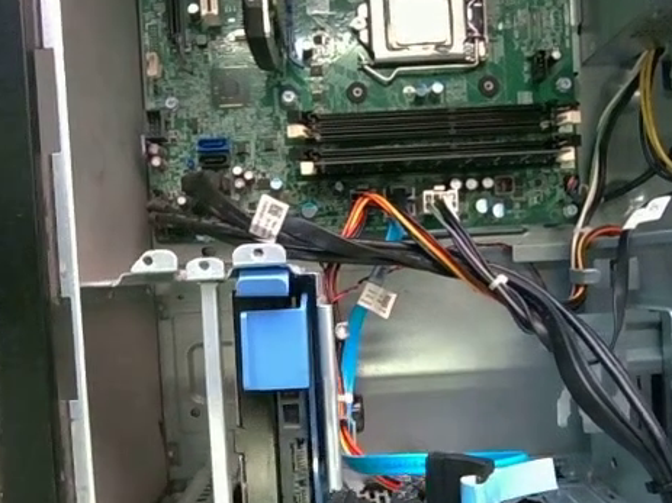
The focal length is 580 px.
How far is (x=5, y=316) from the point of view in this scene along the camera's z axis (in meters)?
0.170

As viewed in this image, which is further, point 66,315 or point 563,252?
point 563,252

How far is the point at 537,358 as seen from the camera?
0.346 meters

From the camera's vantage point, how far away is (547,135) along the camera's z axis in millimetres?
329

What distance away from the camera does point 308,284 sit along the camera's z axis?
20.1cm

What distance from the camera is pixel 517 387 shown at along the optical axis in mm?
345

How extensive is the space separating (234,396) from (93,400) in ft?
0.252

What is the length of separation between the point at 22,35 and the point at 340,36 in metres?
0.196

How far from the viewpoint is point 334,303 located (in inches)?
10.75

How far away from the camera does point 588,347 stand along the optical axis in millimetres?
253

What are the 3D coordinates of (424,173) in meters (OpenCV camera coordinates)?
(0.050, -0.044, 0.326)

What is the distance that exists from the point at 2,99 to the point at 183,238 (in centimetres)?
15.9

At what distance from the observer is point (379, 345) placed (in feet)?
1.137

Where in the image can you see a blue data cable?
(394,464)

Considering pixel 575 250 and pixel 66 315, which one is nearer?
pixel 66 315

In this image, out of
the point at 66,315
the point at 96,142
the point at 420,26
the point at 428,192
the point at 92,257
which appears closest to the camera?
the point at 66,315

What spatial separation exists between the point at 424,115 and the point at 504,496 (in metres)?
0.237

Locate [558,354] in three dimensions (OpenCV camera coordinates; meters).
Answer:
(0.096, 0.045, 0.244)
